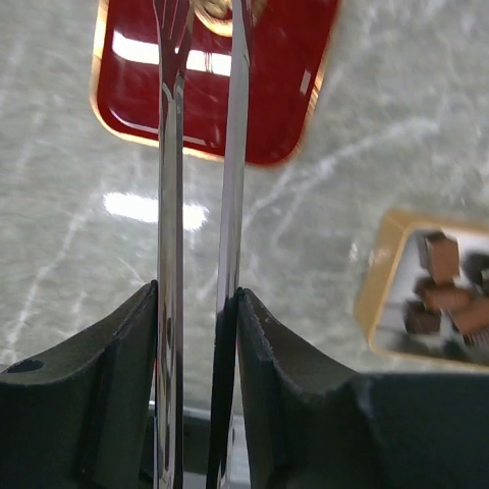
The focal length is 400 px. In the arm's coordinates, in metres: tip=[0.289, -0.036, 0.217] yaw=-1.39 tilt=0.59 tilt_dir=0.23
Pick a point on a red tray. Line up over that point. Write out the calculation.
Red tray: pixel (291, 30)
Where the gripper would land: (217, 199)
Offset right in the picture ≈ 0.055 m
Offset up in the picture ≈ 0.131 m
Picture right, in the arm's axes = (cos(yaw), sin(yaw)) = (cos(-1.39), sin(-1.39)) = (0.180, -0.984)
Picture up, in the arm's axes = (-sin(yaw), cos(yaw)) = (0.984, 0.180)
Move = offset right × picture right + offset up × picture up = 0.055 × (0.180, -0.984) + 0.131 × (0.984, 0.180) = (0.139, -0.031) m
New position = tip + move = (0.289, -0.036) + (0.139, -0.031) = (0.428, -0.067) m
Length of the move = √(0.139² + (-0.031)²) = 0.142 m
Already lined up (within 0.02 m)? 0.142 ≥ 0.02, so no
